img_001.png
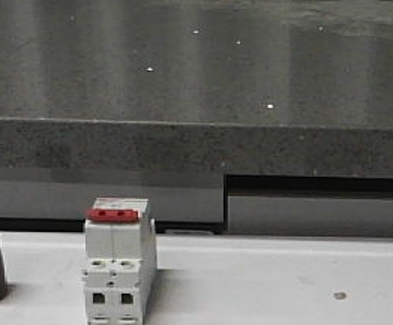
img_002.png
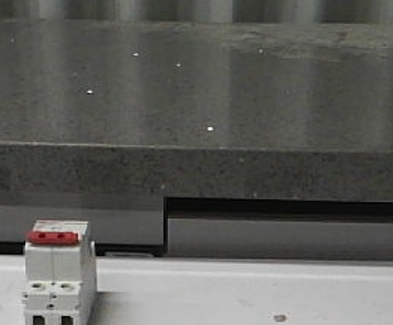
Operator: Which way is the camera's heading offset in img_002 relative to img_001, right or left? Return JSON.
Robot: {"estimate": "right"}
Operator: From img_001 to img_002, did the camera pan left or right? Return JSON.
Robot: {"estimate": "right"}
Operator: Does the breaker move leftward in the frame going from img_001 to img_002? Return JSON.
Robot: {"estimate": "yes"}
